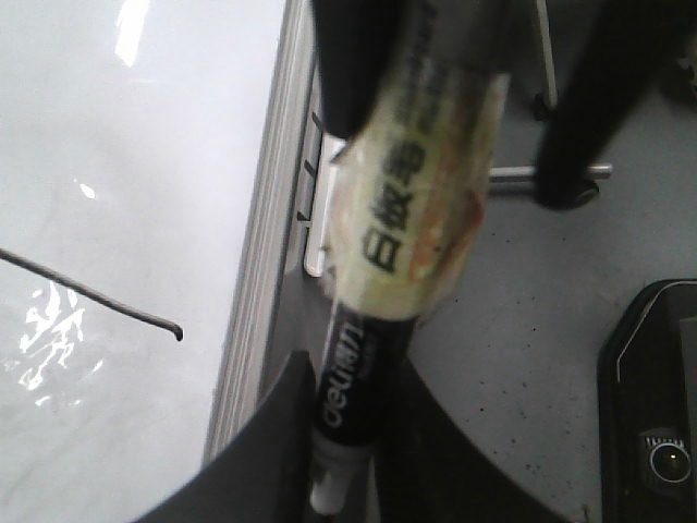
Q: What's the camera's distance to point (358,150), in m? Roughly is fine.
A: Roughly 0.08 m from the viewpoint.
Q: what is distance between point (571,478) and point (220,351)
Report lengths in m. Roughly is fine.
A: About 0.85 m, straight-line.
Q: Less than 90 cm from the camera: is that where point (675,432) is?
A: Yes
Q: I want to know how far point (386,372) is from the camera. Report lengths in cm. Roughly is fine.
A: About 9 cm from the camera.
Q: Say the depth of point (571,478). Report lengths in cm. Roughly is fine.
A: 88 cm from the camera.
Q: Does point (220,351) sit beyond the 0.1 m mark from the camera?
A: Yes
